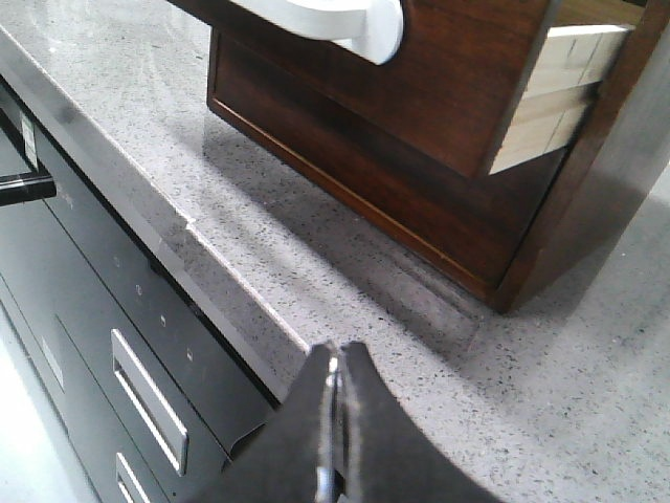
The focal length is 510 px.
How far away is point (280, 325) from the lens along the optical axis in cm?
29.0

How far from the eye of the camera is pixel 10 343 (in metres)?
1.207

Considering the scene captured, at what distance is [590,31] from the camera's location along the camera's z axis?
8.65 inches

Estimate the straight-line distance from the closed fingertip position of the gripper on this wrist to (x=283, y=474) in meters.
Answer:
0.051

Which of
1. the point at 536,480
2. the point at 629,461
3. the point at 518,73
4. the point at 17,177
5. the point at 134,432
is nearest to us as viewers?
the point at 518,73

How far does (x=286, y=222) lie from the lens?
368 mm

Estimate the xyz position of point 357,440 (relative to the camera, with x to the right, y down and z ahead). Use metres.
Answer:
(0.003, 0.029, 0.075)

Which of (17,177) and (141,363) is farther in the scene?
(17,177)

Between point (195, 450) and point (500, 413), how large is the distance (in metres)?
0.313

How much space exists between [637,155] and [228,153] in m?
0.306

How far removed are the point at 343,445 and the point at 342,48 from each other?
20.3cm

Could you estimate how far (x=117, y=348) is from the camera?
57.9cm

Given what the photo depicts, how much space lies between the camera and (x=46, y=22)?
0.603 metres

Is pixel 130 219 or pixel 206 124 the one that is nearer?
pixel 130 219

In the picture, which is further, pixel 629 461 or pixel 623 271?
pixel 623 271

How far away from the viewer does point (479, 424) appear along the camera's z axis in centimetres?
25.9

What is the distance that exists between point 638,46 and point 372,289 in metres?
0.190

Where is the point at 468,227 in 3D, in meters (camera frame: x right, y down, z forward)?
(0.083, -0.008, 0.328)

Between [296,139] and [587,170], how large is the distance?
23.0 cm

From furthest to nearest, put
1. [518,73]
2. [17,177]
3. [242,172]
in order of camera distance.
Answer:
[17,177], [242,172], [518,73]

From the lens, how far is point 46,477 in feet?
3.295

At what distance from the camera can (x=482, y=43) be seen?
0.657 feet

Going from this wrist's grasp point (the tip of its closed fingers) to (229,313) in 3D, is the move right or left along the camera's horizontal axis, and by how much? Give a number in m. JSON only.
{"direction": "left", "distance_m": 0.071}

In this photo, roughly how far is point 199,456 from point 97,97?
0.336 meters

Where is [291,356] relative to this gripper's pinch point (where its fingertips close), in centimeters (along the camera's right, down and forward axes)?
(-2.7, 3.3, 16.9)

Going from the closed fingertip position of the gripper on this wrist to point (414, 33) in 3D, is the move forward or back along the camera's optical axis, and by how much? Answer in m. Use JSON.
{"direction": "forward", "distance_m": 0.103}

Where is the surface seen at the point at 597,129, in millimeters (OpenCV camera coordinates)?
(131, -56, 263)
